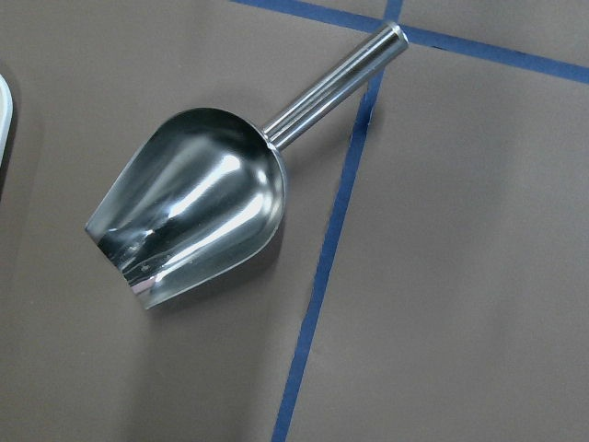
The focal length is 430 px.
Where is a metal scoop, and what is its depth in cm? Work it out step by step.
Pixel: (193, 206)
Edge pixels: (112, 263), (405, 39)
Size in pixels = √((405 - 112)² + (263 - 39)²) = 369 px
Physical size ≈ 23.2 cm
Distance from the camera = focal length × physical size / size in pixels = 430 × 23.2 / 369 = 27.0 cm
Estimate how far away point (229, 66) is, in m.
0.294
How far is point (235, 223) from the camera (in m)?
0.275
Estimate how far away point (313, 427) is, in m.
0.303
